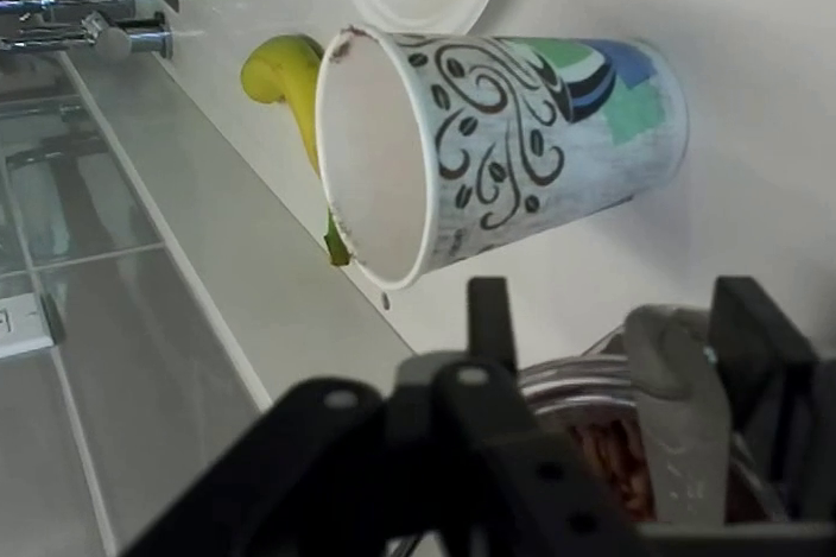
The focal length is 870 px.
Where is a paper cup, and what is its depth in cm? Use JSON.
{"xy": [491, 137], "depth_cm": 25.7}
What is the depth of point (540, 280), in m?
0.42
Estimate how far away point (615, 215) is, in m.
0.36
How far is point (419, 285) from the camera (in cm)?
52.9
